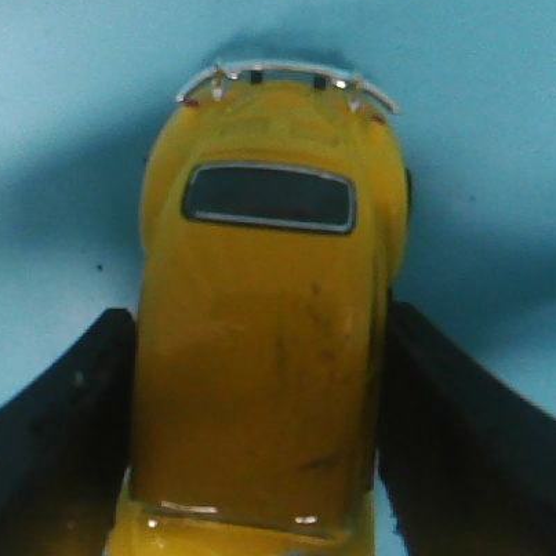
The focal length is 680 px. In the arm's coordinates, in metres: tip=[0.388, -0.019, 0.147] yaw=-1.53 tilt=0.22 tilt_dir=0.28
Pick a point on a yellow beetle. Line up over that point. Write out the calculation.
Yellow beetle: pixel (275, 193)
Spot straight below the gripper: (253, 390)
Offset right in the image ≈ 0.002 m
Offset up in the image ≈ 0.035 m
Image right, in the arm's axes = (cos(yaw), sin(yaw)) = (cos(-1.53), sin(-1.53)) = (0.041, -0.999)
Image up, in the arm's axes = (-sin(yaw), cos(yaw)) = (0.999, 0.041)
Move = offset right × image right + offset up × image up = 0.002 × (0.041, -0.999) + 0.035 × (0.999, 0.041) = (0.035, -0.001) m
Goal = tip + move = (0.388, -0.019) + (0.035, -0.001) = (0.423, -0.020) m
Distance to move = √(0.035² + (-0.001)²) = 0.035 m
Lined up to begin with (within 0.02 m)? 0.035 ≥ 0.02, so no
